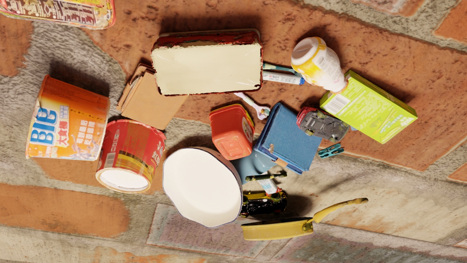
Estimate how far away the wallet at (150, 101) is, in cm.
62.7
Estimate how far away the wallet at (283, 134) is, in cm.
67.3
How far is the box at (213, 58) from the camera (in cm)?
52.3
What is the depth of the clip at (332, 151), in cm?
75.3
